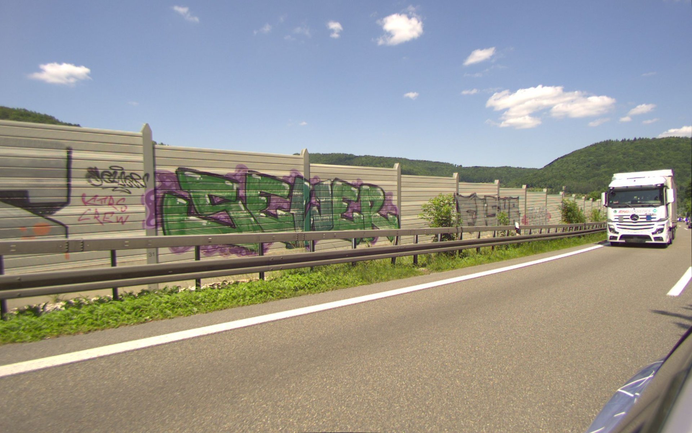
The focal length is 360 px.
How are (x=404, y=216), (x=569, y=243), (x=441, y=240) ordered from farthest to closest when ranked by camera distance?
(x=569, y=243)
(x=404, y=216)
(x=441, y=240)

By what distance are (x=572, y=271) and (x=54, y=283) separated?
11.7m

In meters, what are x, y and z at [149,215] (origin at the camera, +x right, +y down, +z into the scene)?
(-4.02, 0.07, 7.47)

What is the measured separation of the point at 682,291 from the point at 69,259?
11903 mm

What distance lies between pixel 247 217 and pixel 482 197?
12006mm

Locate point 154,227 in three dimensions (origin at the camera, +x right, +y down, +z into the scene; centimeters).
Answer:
(-395, 30, 754)

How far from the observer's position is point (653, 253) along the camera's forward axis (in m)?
14.8

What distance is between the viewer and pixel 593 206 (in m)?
34.4

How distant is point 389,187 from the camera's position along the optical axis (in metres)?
12.3

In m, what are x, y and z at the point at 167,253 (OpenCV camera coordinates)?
(-3.77, 0.86, 7.73)

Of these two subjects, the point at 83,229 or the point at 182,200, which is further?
the point at 182,200

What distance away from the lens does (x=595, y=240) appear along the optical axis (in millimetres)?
22262

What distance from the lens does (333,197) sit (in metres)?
10.7

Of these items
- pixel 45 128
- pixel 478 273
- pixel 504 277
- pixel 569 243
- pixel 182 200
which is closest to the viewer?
pixel 45 128

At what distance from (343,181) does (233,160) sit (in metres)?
3.55

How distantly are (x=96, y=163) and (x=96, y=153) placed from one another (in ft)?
0.60

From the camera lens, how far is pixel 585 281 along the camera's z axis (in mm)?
8289

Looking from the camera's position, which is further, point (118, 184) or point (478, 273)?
point (478, 273)

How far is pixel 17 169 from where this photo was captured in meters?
6.14

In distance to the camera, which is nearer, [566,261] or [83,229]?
[83,229]

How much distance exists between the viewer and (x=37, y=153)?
632 centimetres

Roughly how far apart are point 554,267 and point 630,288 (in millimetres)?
3245

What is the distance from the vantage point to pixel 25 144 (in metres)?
6.21
